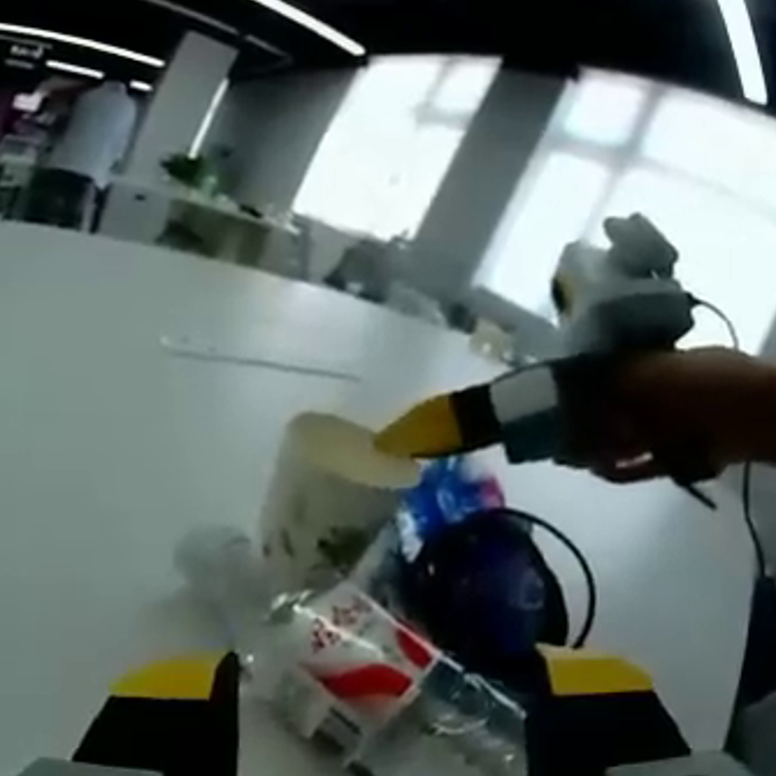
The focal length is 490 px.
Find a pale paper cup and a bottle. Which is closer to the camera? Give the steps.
Pale paper cup: at (335, 489), depth ≈ 20.4 cm
Bottle: at (351, 700), depth ≈ 14.6 cm
Compare the depths: 14.6 < 20.4
Closer to the camera: bottle
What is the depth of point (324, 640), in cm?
15.7
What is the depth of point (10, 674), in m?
0.131
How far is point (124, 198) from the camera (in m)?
2.409
